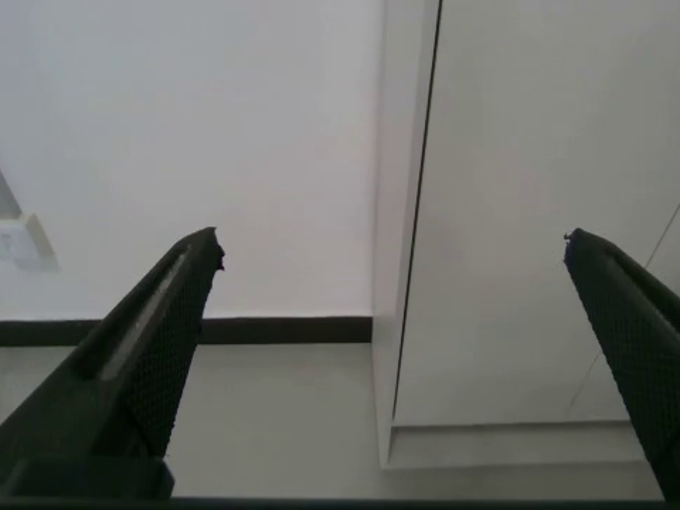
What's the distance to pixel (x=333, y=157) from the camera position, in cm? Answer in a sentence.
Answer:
I'd say 57.6 centimetres.
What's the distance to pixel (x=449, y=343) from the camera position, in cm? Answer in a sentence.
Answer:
I'd say 46.0 centimetres.
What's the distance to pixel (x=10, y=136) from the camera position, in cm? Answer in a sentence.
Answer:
I'd say 55.8 centimetres.
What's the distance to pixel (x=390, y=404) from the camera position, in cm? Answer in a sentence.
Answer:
I'd say 52.8 centimetres.
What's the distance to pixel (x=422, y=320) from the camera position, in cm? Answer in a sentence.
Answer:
I'd say 43.5 centimetres.
